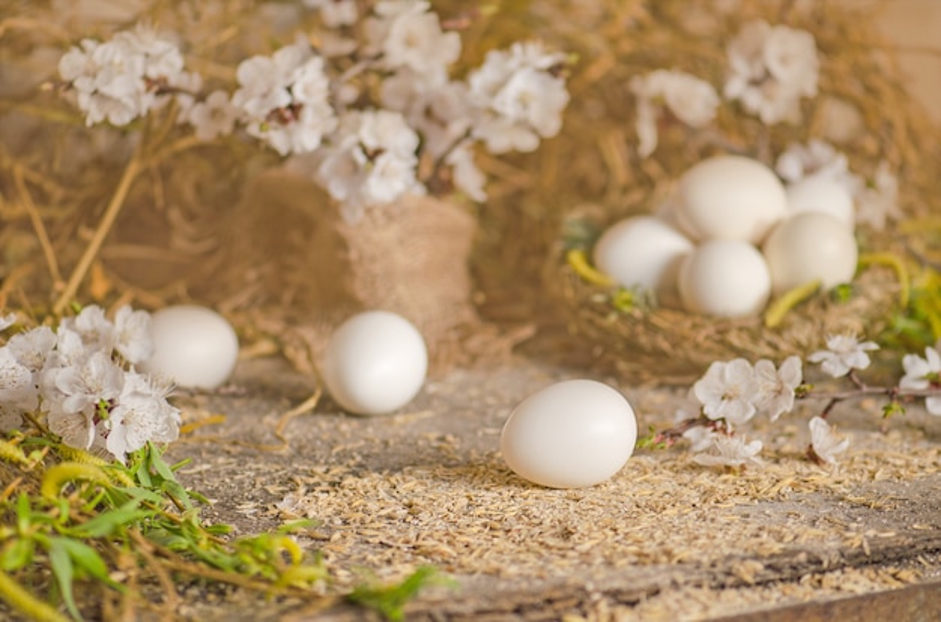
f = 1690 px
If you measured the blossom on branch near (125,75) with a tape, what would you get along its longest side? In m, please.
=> 0.065 m
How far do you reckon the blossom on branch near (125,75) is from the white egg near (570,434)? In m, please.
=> 0.287 m
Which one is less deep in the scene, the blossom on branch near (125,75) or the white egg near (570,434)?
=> the white egg
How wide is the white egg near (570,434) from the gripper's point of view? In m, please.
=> 0.045 m
